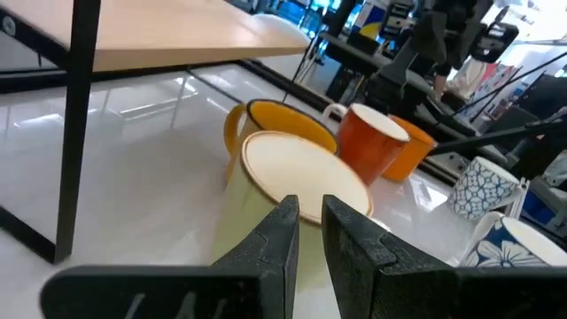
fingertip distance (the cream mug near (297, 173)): 7.9 centimeters
